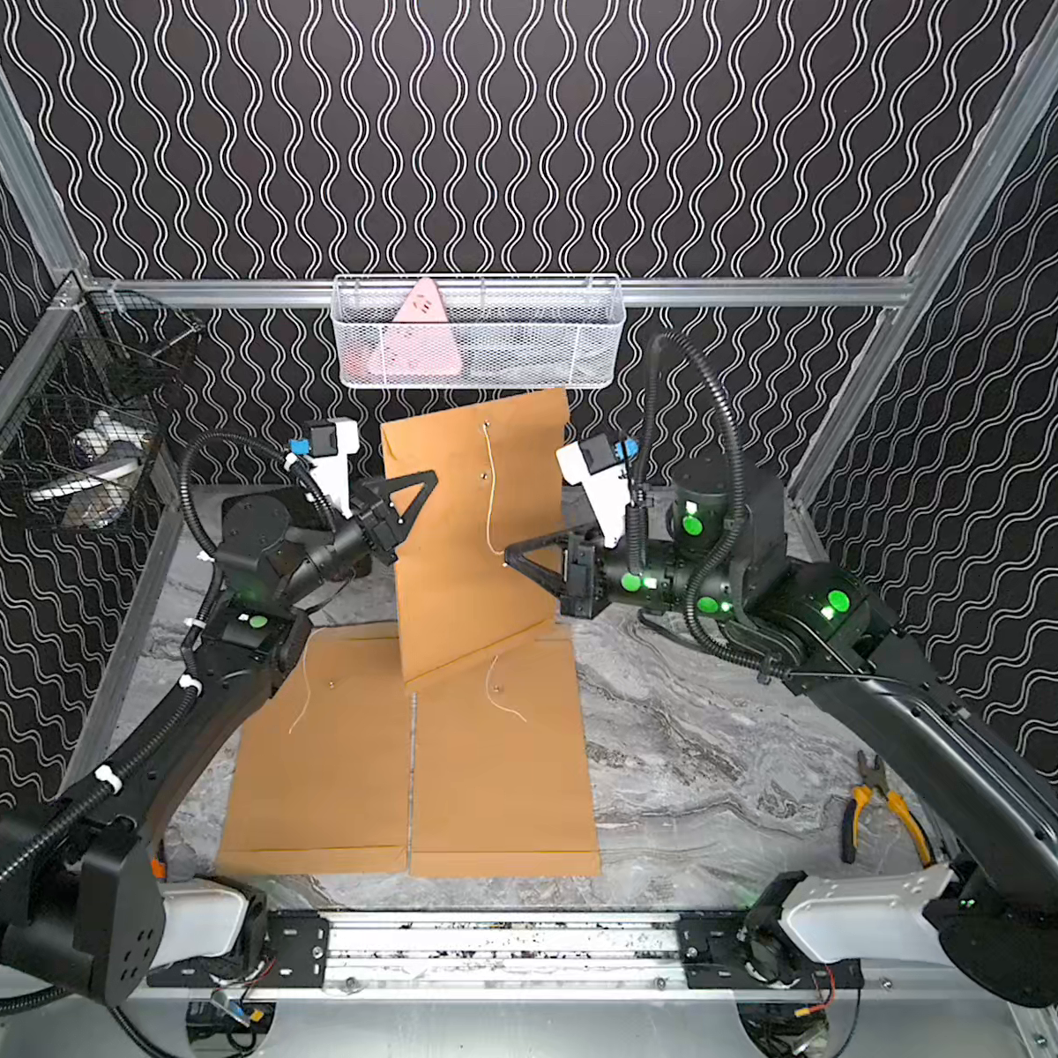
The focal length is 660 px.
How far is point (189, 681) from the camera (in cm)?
51.4
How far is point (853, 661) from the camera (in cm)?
42.1
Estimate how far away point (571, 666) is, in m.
0.992
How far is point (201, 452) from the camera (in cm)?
121.1
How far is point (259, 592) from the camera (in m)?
0.578
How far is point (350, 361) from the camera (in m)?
0.906
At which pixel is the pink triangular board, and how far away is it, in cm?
(420, 341), 88.0 cm
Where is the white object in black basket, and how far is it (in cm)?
(108, 453), 88.4 cm
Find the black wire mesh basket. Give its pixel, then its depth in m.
(75, 444), 0.852 m
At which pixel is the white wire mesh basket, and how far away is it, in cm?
(574, 331), 86.3 cm
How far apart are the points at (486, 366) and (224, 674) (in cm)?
56.7
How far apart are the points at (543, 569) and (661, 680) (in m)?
0.482
